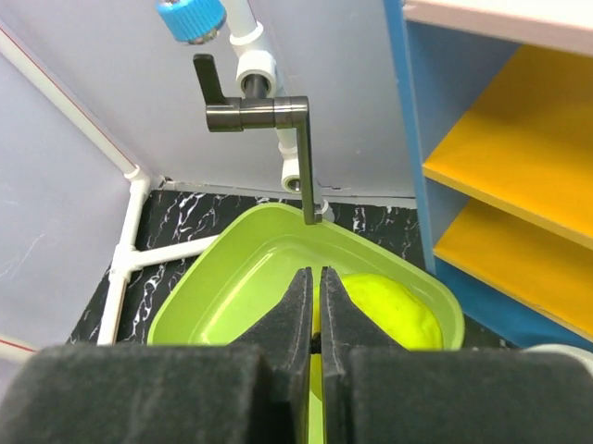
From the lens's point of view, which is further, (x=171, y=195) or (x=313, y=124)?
(x=171, y=195)

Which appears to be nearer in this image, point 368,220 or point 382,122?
point 382,122

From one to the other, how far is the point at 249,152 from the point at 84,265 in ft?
1.26

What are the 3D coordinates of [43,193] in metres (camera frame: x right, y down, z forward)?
(-0.411, -0.046, 0.676)

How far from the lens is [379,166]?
1.907ft

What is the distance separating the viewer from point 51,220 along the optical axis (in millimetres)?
695

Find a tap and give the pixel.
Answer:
(253, 107)

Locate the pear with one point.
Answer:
(397,310)

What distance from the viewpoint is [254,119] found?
34.4cm

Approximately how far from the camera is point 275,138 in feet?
1.98

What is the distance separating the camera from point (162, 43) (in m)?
0.52

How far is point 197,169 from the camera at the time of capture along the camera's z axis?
0.76m

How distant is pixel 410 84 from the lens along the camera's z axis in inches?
9.39

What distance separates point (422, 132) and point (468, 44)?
65mm

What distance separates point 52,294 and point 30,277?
2.08 inches

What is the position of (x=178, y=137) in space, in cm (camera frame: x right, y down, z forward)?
(-19.7, -14.2, 68.8)

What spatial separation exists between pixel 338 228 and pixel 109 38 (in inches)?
15.42

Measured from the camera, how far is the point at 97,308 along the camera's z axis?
0.70 meters

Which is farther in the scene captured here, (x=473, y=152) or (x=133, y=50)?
(x=133, y=50)
